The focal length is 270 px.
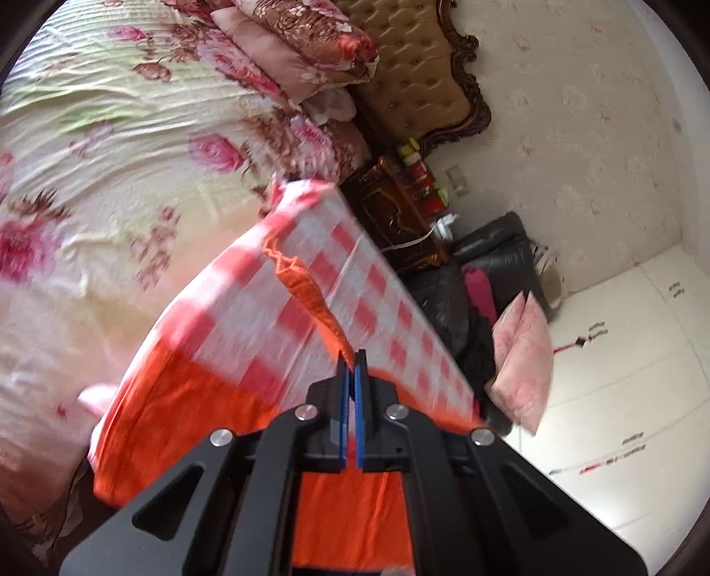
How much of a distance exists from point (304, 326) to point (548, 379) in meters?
1.323

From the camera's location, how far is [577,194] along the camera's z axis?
1158mm

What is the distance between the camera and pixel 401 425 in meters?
0.071

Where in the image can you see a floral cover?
(112, 185)

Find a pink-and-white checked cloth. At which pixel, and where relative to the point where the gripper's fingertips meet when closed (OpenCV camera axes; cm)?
[355,288], offset (0.3, -4.1, 36.9)

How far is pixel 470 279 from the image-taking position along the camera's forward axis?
1200 millimetres

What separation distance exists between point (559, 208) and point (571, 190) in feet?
0.487

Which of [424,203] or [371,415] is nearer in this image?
[371,415]

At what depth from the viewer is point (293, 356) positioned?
1.106ft

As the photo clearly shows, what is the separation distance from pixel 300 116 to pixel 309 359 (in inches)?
34.81

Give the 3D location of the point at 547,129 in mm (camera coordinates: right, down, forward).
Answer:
(1062, -893, 1023)

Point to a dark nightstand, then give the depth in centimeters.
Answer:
(390, 208), 113.6 centimeters

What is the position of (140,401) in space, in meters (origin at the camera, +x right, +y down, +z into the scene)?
(-0.188, 0.097, 0.174)

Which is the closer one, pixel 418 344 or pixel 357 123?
pixel 418 344

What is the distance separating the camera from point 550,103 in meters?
0.926

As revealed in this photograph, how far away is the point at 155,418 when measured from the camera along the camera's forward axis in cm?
17.8

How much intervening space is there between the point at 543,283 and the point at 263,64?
1.732 metres

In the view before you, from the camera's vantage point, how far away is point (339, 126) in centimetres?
109.2

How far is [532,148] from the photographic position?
3.693 feet

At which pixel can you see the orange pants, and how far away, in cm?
(176, 407), 20.0 cm

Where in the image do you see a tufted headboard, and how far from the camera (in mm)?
(422,74), 1018 mm

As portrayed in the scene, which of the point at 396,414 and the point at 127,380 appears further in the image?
the point at 127,380
